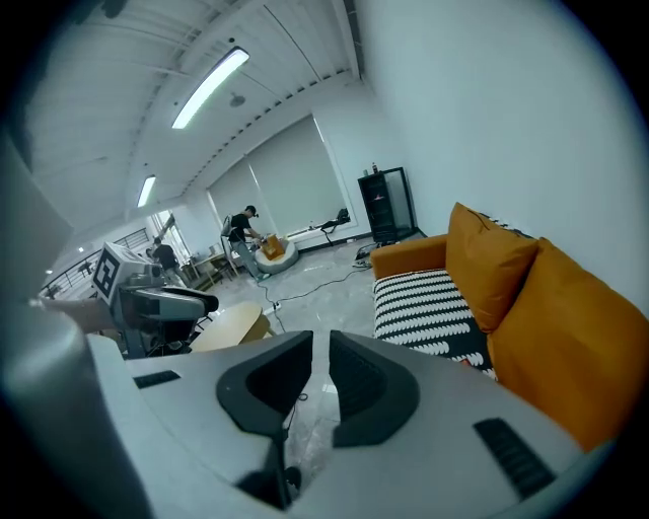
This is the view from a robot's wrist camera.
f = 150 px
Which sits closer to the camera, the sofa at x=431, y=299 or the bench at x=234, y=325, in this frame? the sofa
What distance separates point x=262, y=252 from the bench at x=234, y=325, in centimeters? Around 229.9 centimeters, point to point.
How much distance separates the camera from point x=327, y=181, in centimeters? Depth: 266.7 centimeters.
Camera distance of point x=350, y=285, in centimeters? Point x=350, y=285 sits about 162.6 centimeters away.
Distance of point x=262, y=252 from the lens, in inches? 116.1 inches from the camera.
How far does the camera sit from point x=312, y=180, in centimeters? Somewhere near 272.6 centimeters.
